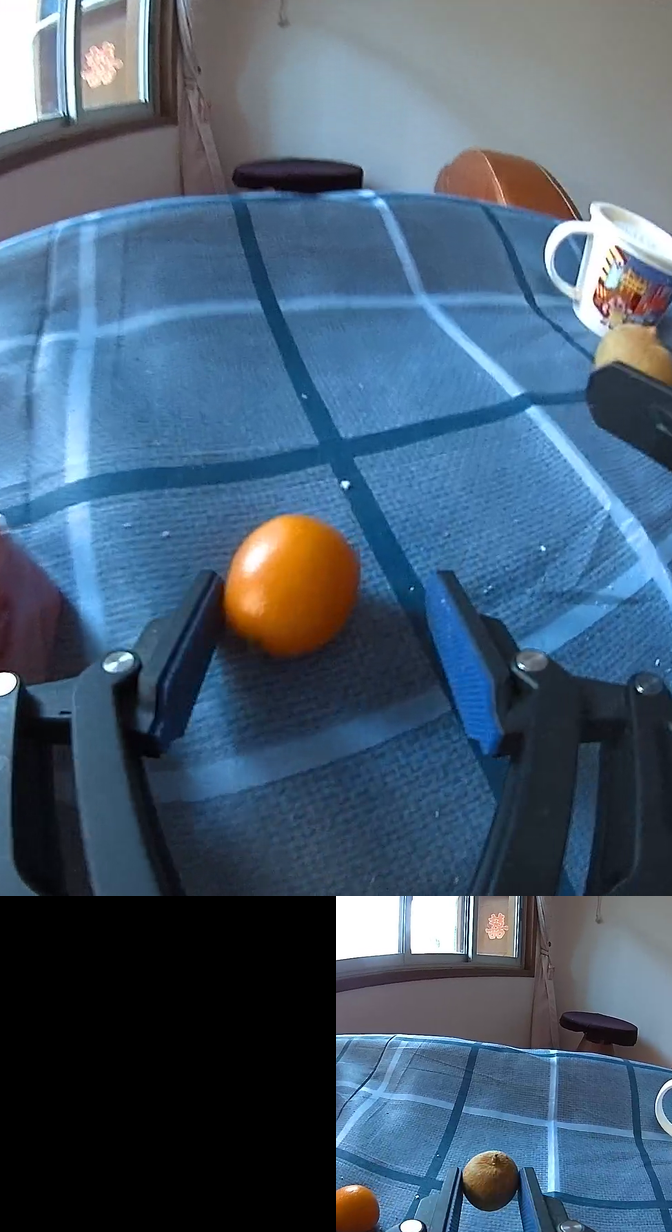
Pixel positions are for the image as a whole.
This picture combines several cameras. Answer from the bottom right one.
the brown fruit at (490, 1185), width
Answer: 0.024 metres
